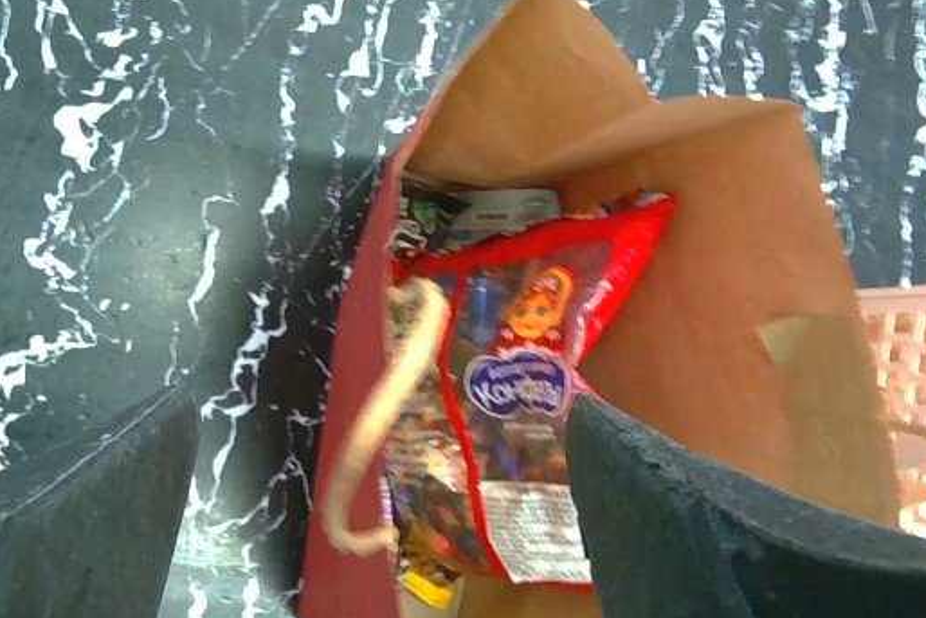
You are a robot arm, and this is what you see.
gripper advance to level with the red snack packet @ [535, 399] (centimeters) = 10.5
left or right the bag @ [726, 253] = right
depth at the bag @ [726, 253] (centimeters) = 30.5
the red snack packet @ [535, 399] sideways distance from gripper (centimeters; count right as positive) = 7.2
